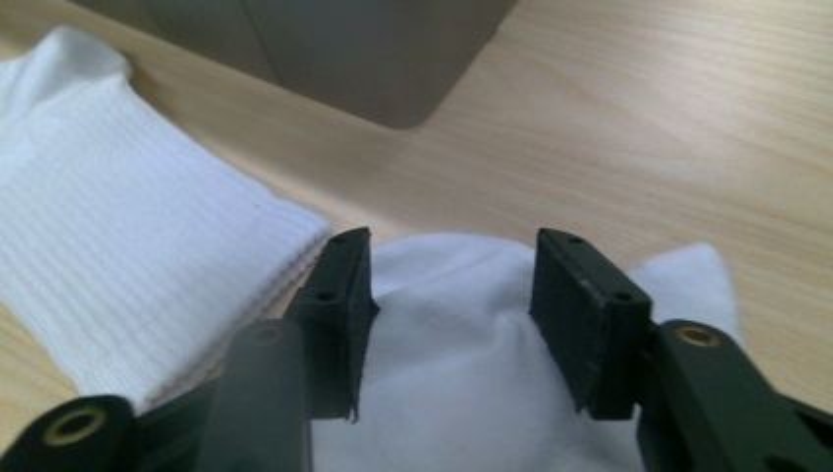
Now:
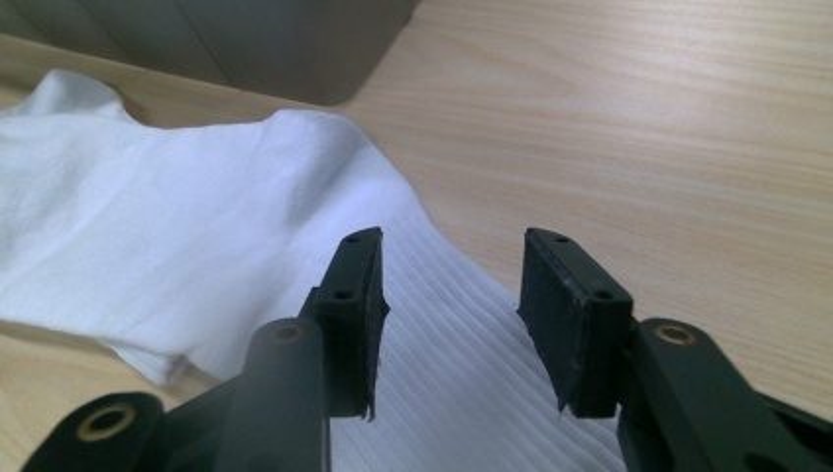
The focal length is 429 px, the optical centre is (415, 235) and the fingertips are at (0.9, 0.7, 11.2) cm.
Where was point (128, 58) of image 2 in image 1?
[162, 32]
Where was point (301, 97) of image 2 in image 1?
[363, 113]
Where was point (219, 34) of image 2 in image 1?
[278, 28]
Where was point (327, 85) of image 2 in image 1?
[401, 105]
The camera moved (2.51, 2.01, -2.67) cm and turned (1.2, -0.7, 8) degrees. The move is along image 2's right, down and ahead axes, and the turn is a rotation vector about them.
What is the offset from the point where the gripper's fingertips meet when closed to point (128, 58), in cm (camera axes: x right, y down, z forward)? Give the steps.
In image 1: (162, 32)
Lens distortion: small
Corrected for the turn = (162, 32) rotated by (-1.2, 0.7, -8) degrees = (146, 80)
Shift in y = 80 - 58 = 22 px
Pixels from centre = 80 - 235 = -155 px
Depth = (focal length × move down - pixels from centre × move ahead) / shift = (429 × 2.01 - (-155) × (-2.67)) / 22 = (862.29 - 413.85) / 22 = 448.44 / 22 = 20.4 cm
Right of the camera ≈ -13.8 cm
Down from the camera ≈ -8.5 cm
Offset = (right, down, depth) - fingertips = (-13.8, -8.5, 20.4) - (0.9, 0.7, 11.2) = (-14.7, -9.2, 9.2) cm
Between the fingers? no
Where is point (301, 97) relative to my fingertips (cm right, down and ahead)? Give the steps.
In image 1: (363, 113)
Lens distortion: small
Corrected for the turn = (363, 113) rotated by (-1.2, 0.7, -8) degrees = (353, 131)
Shift in x = 353 - 301 = 52 px
Pixels from centre = 353 - 415 = -62 px
Depth = (focal length × move right - pixels from centre × move ahead) / shift = (429 × 2.51 - (-62) × (-2.67)) / 52 = (1076.79 - 165.54) / 52 = 911.25 / 52 = 17.5 cm
Right of the camera = (x - centre x) × depth / focal length = (301 - 415) × 17.5 / 429 = -4.7 cm
Down from the camera = (y - centre y) × depth / focal length = (97 - 235) × 17.5 / 429 = -5.6 cm
Offset = (right, down, depth) - fingertips = (-4.7, -5.6, 17.5) - (0.9, 0.7, 11.2) = (-5.6, -6.3, 6.3) cm
Between the fingers? no
